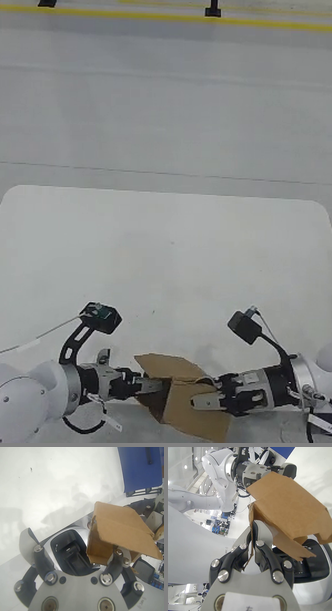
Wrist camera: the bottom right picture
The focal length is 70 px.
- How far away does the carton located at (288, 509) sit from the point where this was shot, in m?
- Around 0.105 m.
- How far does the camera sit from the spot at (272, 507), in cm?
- Around 10.9 cm.
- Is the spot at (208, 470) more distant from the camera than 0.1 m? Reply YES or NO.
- YES.
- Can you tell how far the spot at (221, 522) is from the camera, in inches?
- Around 231.8 in.
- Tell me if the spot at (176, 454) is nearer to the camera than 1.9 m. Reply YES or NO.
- NO.
